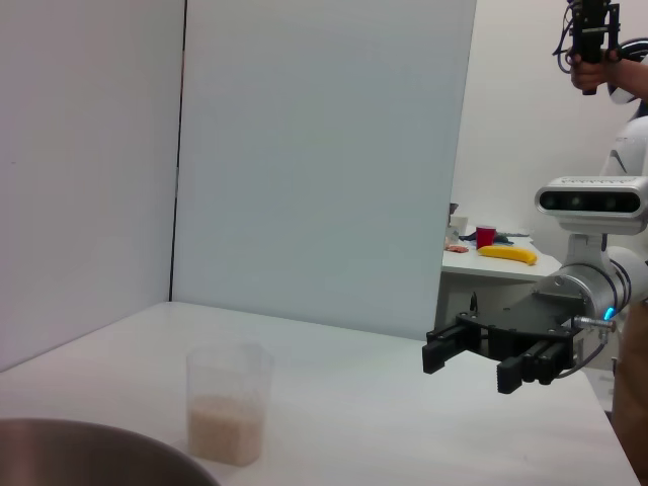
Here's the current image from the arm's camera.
- Need the closer of pixel (101, 450) and pixel (290, 205) to the camera.
= pixel (101, 450)
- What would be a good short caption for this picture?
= Robot arm over a white table
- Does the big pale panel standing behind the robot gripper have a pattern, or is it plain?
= Plain and smooth
- what is distance of the side table located at (497, 265) to the camera
I need it in millimetres.
= 1791
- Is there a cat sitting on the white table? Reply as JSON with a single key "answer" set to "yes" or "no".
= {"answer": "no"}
